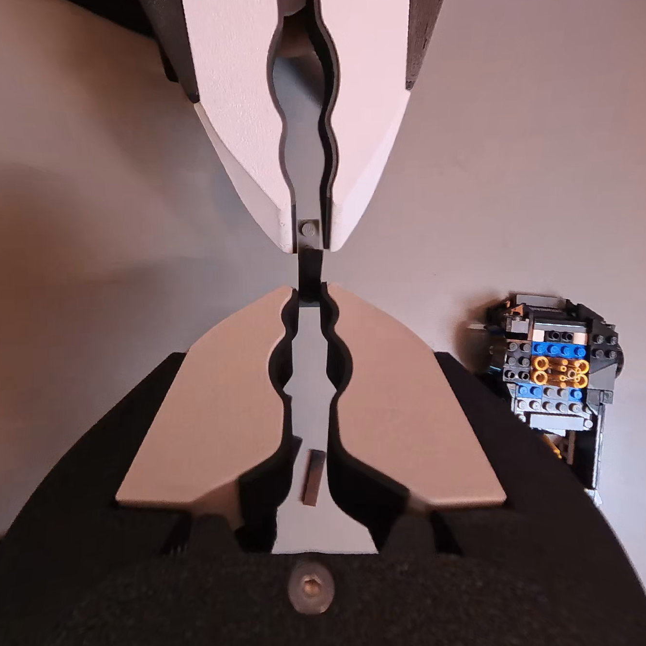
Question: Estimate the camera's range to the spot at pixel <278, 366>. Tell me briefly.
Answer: I'd estimate 9.9 centimeters.

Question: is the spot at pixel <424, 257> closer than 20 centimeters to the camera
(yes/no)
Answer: no

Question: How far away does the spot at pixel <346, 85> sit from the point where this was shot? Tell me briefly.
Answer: Roughly 11.5 centimeters.

